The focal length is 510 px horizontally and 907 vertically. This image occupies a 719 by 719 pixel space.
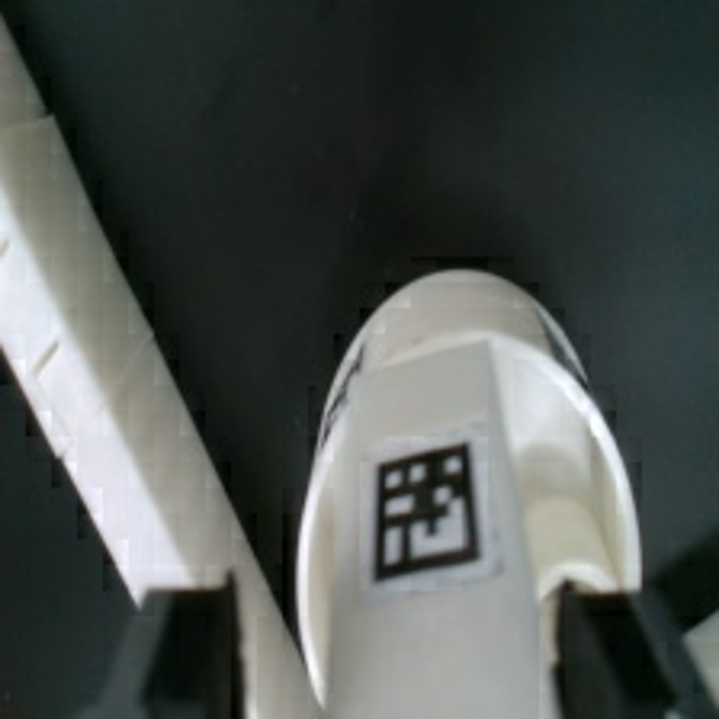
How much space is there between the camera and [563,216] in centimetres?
15.5

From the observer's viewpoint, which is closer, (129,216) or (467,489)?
(467,489)

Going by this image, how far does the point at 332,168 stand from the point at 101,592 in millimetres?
139

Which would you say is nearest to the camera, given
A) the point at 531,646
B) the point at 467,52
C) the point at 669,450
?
the point at 531,646

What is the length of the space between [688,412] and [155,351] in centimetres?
17.9

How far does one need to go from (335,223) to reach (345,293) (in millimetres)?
14

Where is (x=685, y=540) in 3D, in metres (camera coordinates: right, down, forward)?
(0.111, 0.036, 0.175)

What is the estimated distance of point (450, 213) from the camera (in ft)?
0.521

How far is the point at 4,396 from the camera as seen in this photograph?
191 mm

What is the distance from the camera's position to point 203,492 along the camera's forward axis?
179 millimetres

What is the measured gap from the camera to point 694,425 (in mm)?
166

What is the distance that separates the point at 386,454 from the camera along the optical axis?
107mm

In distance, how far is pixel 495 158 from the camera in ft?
0.504

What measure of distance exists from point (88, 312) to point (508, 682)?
13.6cm

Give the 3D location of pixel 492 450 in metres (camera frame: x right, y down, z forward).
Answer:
(0.027, 0.011, 0.106)

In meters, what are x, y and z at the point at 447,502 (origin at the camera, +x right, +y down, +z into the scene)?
(0.017, 0.017, 0.101)

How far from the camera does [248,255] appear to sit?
16.9 centimetres

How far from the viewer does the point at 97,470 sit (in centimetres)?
15.4

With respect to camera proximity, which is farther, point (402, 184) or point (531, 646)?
point (402, 184)

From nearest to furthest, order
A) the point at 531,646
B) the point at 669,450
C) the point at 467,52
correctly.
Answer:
the point at 531,646, the point at 467,52, the point at 669,450

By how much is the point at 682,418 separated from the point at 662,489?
0.050ft

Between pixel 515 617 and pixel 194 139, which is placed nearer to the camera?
pixel 515 617

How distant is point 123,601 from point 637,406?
19.8cm
